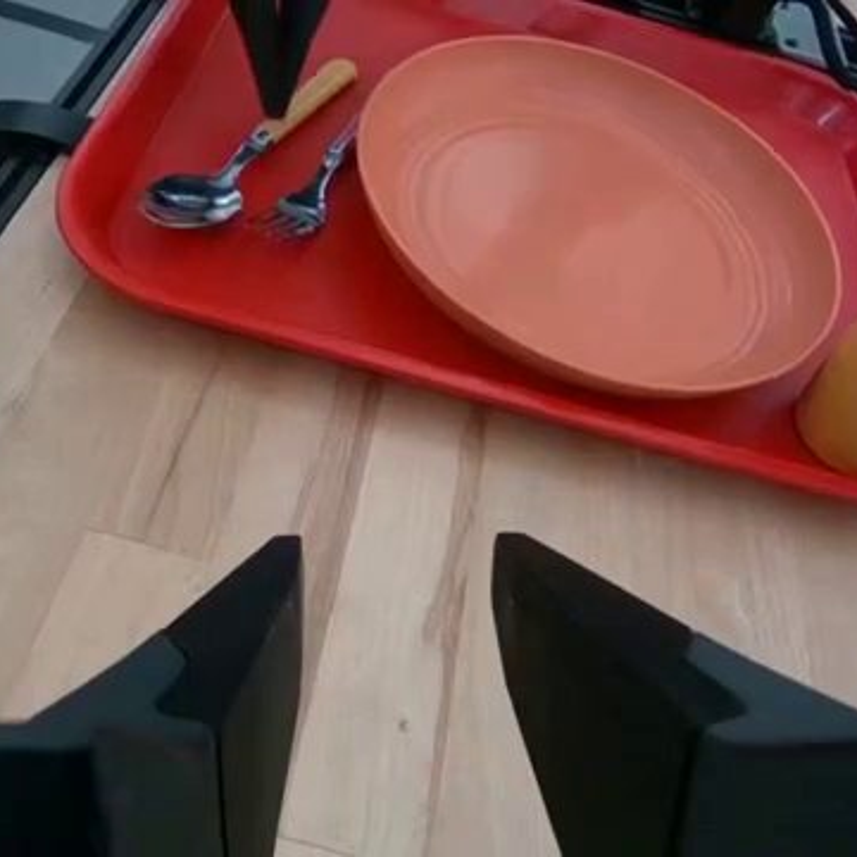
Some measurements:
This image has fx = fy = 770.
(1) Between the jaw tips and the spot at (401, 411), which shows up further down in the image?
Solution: the jaw tips
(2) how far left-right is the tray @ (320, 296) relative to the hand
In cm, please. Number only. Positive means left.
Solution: +1.1
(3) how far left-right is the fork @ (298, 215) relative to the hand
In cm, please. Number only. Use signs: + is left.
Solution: +2.1
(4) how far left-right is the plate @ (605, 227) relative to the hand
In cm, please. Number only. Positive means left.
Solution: -13.6
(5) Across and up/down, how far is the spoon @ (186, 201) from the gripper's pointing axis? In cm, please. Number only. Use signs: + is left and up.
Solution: (+7.0, +3.1)
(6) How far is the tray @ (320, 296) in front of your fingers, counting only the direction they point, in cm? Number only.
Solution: 25.4
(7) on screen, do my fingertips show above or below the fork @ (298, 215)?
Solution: below
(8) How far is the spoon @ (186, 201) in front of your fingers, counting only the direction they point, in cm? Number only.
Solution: 26.2
